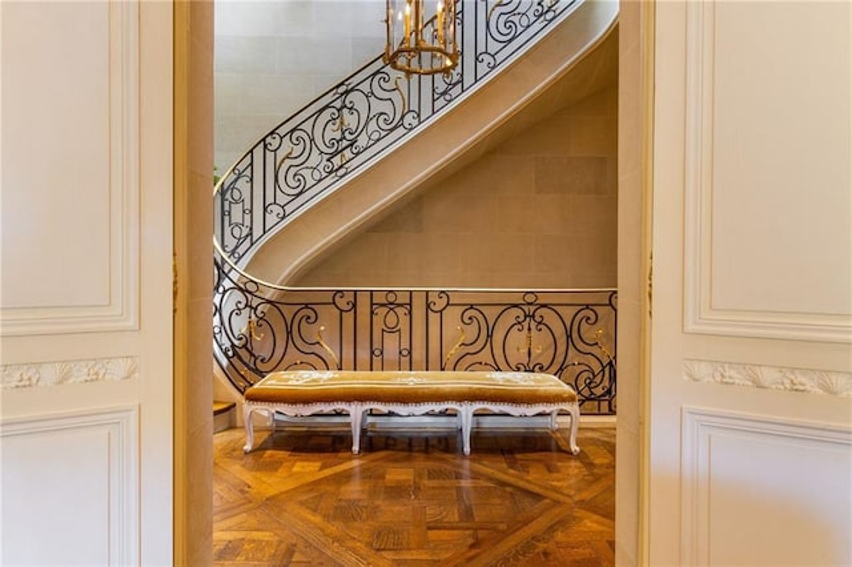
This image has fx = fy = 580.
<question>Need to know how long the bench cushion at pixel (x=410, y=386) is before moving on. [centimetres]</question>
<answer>208.9</answer>
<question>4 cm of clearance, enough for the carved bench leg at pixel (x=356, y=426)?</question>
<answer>No.</answer>
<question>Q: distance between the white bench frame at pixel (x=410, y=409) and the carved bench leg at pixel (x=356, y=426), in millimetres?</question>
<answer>363</answer>
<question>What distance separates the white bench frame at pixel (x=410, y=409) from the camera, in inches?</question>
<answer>146.8</answer>
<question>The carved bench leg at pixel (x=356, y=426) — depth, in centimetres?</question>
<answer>371.0</answer>
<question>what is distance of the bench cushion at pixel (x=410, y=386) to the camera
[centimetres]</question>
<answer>375.9</answer>
